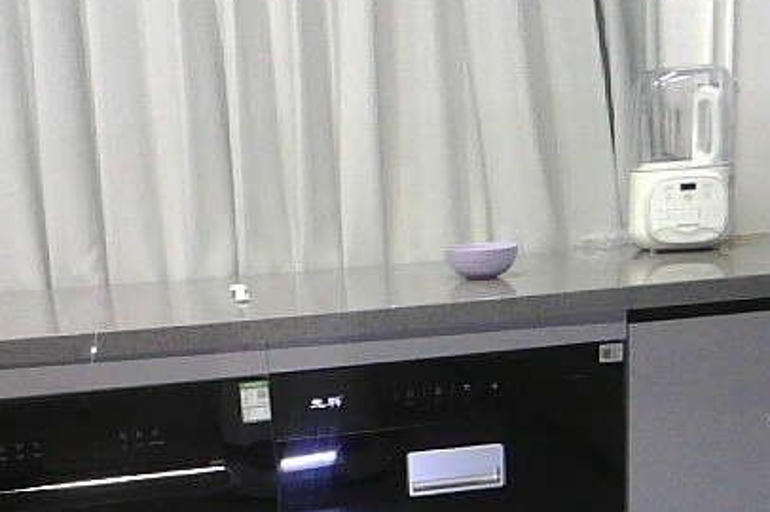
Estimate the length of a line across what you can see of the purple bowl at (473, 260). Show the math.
Real size ~ 11.8 cm
Edges: (448, 260), (514, 260)
Size in pixels = 514 - 448 = 66 px
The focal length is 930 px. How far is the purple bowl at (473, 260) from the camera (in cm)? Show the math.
Depth = focal length * real size / size in pixels = 930 * 11.8 / 66 = 166.3 cm
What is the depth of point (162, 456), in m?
1.448
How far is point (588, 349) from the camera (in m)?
1.524
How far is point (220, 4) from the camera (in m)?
1.907
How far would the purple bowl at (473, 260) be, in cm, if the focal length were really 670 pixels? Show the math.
Depth = focal length * real size / size in pixels = 670 * 11.8 / 66 = 119.8 cm
